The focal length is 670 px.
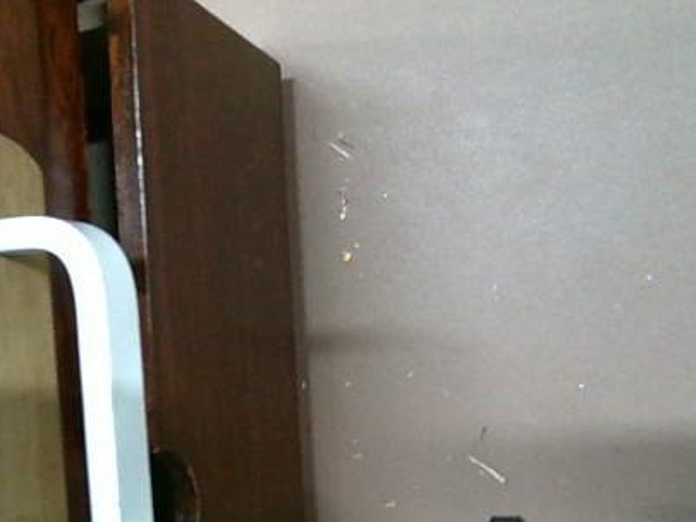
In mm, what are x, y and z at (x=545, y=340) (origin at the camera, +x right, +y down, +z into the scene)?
(75, 31, 255)

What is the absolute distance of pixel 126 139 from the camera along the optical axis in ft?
0.600

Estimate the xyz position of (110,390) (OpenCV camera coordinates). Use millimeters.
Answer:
(-51, 28, 140)

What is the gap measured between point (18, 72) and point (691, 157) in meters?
0.217

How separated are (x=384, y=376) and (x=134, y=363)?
5.67 inches

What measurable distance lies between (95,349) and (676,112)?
21.1cm

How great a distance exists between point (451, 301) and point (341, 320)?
47 millimetres

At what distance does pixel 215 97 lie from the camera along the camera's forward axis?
22.8 centimetres

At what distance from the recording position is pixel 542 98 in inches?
10.19

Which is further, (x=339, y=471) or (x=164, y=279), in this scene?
(x=339, y=471)

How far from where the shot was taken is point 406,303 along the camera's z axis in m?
0.273

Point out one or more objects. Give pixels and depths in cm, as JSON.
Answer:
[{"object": "handle", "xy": [121, 471], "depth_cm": 13.9}]

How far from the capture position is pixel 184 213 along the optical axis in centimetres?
20.1

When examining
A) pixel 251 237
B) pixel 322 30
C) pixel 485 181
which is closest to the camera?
pixel 251 237

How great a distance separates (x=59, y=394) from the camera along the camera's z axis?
0.160 m

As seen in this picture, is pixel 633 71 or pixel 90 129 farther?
pixel 633 71

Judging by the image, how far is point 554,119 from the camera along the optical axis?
257mm

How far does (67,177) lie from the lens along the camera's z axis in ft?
0.577
